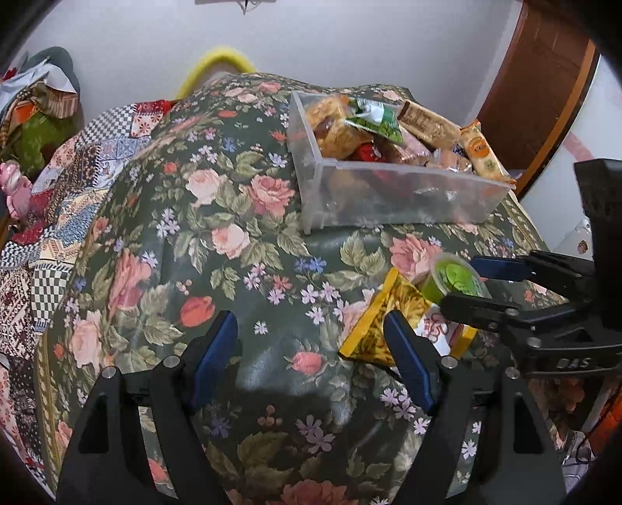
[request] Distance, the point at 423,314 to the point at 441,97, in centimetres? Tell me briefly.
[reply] The point at 441,97 lies at a distance from the point at 423,314 of about 209.8 cm.
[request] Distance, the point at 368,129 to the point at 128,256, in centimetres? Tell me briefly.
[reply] The point at 128,256 lies at a distance from the point at 368,129 of about 22.9 cm.
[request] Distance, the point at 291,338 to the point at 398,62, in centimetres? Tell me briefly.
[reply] The point at 398,62 lies at a distance from the point at 291,338 of about 176.1 cm.
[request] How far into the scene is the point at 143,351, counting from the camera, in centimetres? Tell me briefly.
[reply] The range from the camera to the point at 143,351 is 13.0 cm.
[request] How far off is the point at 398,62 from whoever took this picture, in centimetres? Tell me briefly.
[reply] Measured from the camera, the point at 398,62 is 115.3 cm away.
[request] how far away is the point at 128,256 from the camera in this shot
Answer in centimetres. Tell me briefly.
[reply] Measured from the camera, the point at 128,256 is 15.6 cm away.
